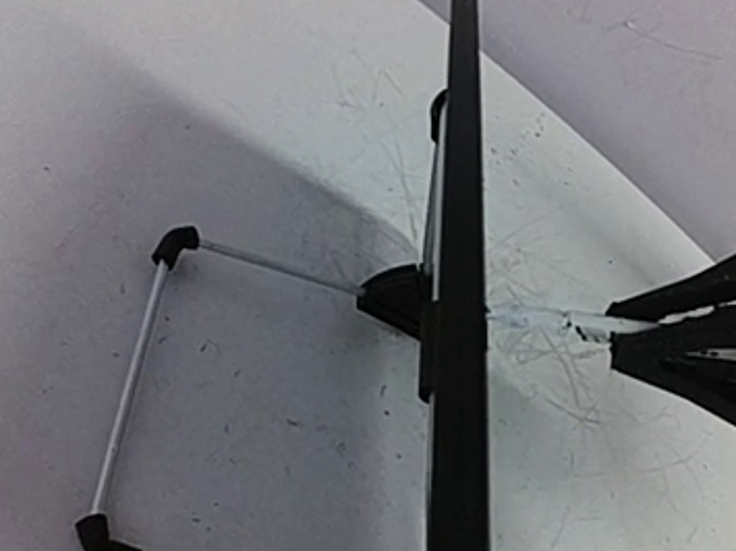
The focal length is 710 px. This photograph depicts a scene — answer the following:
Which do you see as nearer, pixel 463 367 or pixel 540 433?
pixel 463 367

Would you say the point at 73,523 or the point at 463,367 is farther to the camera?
the point at 73,523

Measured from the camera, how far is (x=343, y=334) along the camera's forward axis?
34.5 cm

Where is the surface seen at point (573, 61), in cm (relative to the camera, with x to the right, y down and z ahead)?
(19.9, -21.7, 66.3)

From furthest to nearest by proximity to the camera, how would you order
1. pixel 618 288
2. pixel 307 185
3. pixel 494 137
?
pixel 494 137 → pixel 618 288 → pixel 307 185

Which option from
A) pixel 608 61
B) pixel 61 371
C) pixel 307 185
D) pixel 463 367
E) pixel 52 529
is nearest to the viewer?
pixel 463 367

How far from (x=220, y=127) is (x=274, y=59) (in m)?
0.099

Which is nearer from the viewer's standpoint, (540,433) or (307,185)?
(540,433)

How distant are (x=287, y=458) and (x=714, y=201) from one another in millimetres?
552

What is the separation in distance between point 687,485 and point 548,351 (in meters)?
0.127

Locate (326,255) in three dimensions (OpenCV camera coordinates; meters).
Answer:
(-0.022, -0.010, 0.374)

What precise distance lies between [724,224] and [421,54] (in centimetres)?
35.3

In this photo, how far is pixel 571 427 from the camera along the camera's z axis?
38.0 centimetres

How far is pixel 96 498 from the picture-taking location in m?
0.233

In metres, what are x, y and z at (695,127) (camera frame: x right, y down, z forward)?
(0.317, -0.151, 0.632)

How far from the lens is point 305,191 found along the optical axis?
400 mm

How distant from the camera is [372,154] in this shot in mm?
456

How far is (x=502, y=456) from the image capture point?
34.2cm

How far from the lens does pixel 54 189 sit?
1.025 ft

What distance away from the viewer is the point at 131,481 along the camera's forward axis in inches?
9.66

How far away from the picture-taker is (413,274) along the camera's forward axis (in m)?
0.379

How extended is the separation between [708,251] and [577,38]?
261mm

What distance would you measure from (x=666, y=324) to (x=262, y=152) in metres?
0.256
